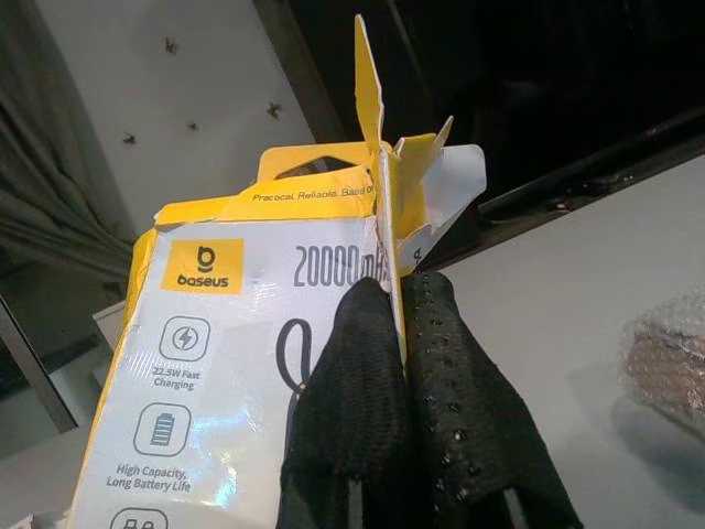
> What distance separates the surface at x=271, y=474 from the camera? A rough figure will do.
About 113 millimetres.
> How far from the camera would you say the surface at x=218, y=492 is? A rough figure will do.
About 112 millimetres.
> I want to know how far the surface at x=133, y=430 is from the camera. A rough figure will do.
About 122 millimetres.
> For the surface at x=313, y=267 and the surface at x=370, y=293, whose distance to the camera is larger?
The surface at x=313, y=267.
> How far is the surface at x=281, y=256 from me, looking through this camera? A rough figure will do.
About 141 millimetres.
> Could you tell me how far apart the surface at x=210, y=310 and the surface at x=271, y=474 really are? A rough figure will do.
About 52 millimetres.
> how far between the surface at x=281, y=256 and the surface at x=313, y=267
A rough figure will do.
About 11 millimetres.
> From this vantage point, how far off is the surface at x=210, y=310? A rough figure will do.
About 139 millimetres.
